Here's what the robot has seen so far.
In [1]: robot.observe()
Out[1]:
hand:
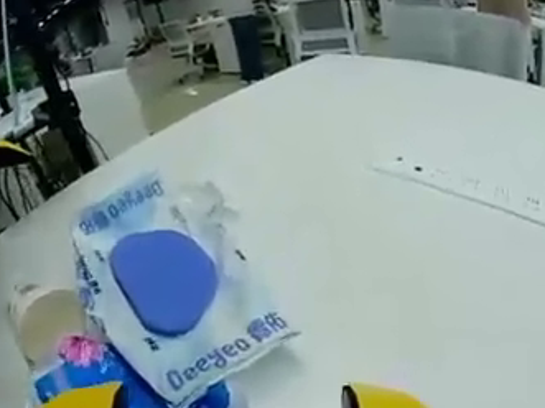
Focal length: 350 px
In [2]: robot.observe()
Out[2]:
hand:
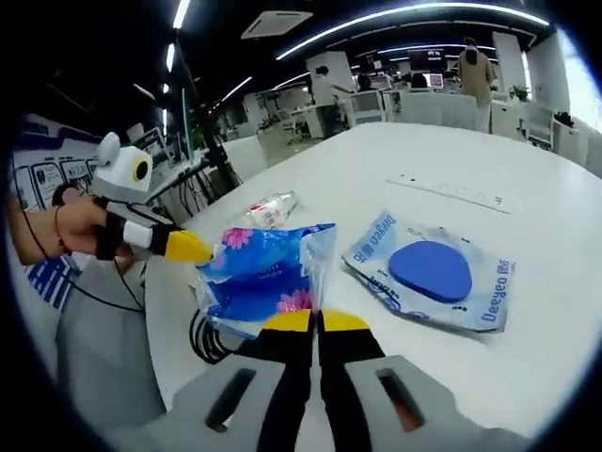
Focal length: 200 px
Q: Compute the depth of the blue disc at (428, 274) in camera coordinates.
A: 19.3 cm
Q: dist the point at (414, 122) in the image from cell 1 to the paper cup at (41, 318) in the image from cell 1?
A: 57.2 cm
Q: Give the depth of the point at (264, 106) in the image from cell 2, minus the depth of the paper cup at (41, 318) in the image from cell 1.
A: 454.2 cm
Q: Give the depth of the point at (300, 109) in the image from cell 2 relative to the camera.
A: 418.9 cm
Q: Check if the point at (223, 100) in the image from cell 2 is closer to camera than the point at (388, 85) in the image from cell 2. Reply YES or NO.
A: NO
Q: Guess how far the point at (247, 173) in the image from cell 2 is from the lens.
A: 197.8 cm
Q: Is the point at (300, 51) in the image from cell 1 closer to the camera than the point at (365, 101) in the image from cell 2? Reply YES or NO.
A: NO
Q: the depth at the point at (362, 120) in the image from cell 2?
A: 255.9 cm
